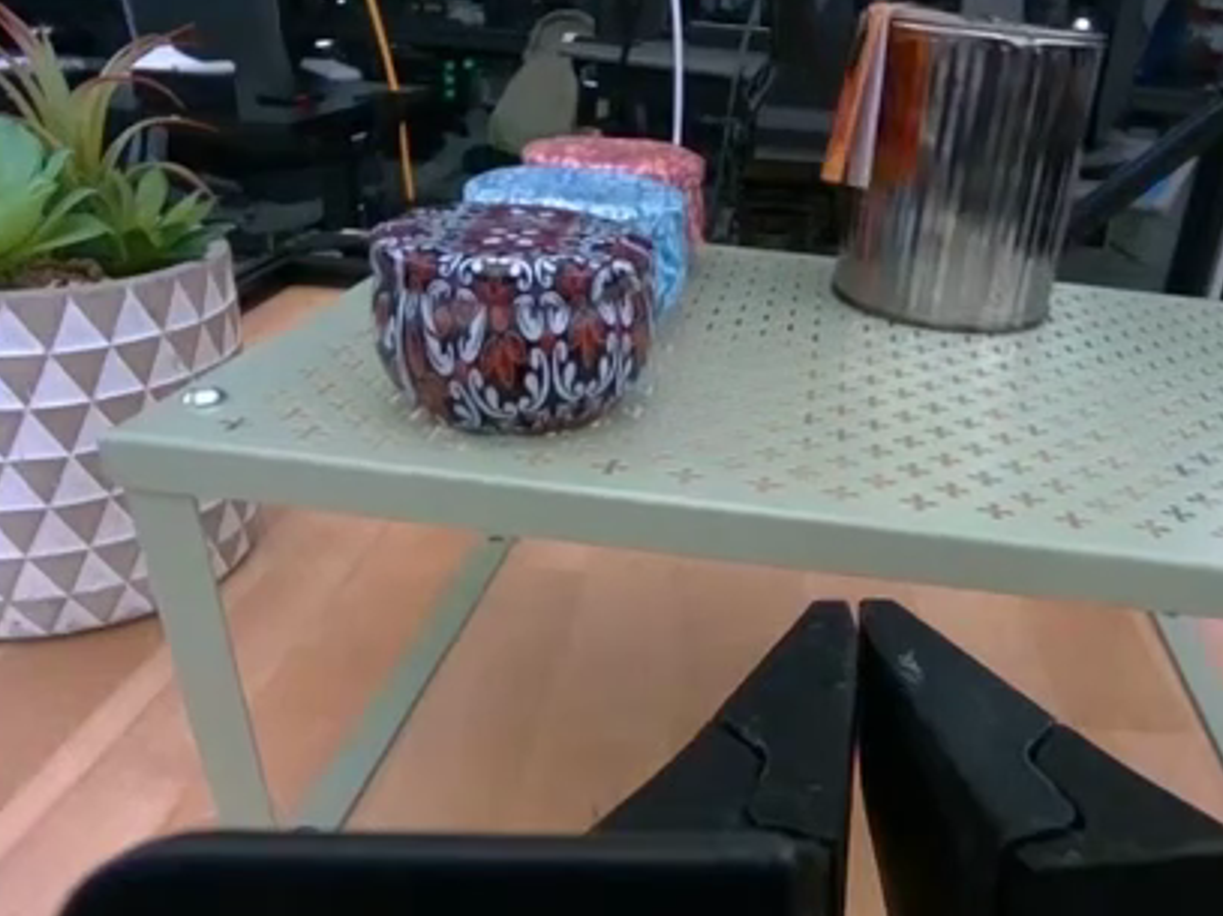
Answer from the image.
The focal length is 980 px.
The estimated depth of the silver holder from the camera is 28 cm.
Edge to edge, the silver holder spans 6 cm.
